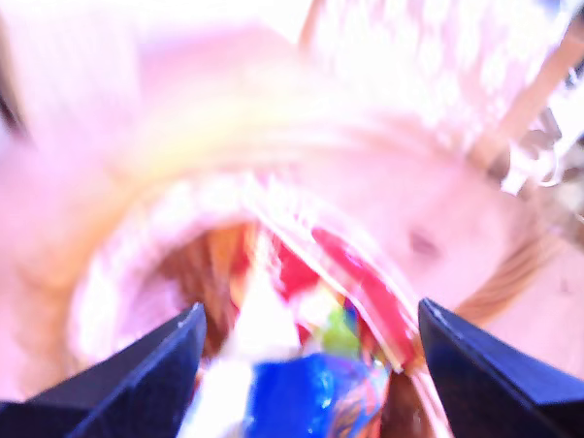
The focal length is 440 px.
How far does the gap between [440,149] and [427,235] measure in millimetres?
168

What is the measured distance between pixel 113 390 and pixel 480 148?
1.904ft

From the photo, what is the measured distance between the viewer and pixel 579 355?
41.1 cm

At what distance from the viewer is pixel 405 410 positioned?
0.258 meters

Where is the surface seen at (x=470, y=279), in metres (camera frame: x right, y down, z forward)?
(0.186, 0.063, 0.457)

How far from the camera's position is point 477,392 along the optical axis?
0.315 feet

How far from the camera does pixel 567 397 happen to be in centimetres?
7.6

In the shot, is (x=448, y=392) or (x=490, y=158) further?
(x=490, y=158)

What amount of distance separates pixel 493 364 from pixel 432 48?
1.810 feet

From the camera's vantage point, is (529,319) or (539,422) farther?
(529,319)

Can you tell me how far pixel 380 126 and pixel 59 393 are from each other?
59.5 cm

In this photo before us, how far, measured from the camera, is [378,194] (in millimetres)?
531

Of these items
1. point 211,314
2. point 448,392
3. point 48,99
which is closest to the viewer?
point 448,392

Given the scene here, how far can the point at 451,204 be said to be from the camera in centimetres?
53.4

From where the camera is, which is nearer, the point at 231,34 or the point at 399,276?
the point at 399,276

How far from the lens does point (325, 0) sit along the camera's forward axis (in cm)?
61.8

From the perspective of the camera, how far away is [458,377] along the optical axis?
105 millimetres

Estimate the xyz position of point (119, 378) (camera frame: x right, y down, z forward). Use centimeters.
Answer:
(-3.4, 3.2, 8.8)

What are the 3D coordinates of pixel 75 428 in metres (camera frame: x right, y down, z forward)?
(-0.035, 0.034, 0.072)

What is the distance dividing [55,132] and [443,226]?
1.367 ft

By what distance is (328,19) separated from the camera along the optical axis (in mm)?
630

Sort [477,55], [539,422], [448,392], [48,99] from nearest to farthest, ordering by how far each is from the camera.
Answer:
[539,422]
[448,392]
[48,99]
[477,55]

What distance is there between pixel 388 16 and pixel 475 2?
109 mm
